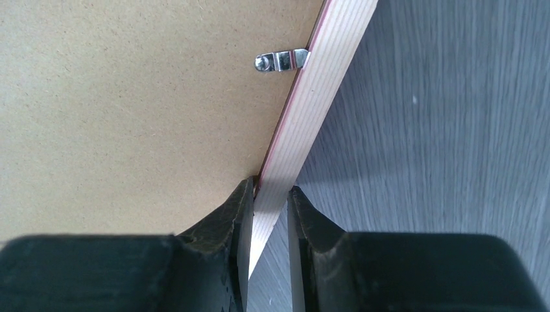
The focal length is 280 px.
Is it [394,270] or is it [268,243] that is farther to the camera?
[268,243]

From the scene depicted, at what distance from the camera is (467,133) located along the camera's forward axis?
13.6cm

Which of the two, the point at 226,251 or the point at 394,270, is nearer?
the point at 394,270

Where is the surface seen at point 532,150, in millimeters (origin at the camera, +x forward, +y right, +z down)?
(139, 128, -3)

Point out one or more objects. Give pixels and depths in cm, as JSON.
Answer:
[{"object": "pale frame rail", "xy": [318, 97], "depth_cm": 12.3}, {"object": "metal turn clip", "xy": [280, 61], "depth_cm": 12.1}]

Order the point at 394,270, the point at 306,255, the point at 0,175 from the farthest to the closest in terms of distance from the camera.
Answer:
the point at 0,175, the point at 306,255, the point at 394,270

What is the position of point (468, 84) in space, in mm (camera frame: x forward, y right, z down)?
(123, 85, -32)

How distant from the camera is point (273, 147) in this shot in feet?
0.45

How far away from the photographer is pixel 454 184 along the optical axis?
0.15 metres

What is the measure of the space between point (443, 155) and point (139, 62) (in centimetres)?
15.4

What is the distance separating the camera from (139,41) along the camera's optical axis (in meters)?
0.12

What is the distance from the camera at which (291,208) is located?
0.12 m

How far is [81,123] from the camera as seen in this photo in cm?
14.2

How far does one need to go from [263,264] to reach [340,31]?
16.0 cm

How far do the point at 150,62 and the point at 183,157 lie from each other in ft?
0.17

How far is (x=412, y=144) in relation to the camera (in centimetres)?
14.1

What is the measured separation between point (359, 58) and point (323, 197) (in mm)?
78

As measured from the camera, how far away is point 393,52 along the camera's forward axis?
118 millimetres
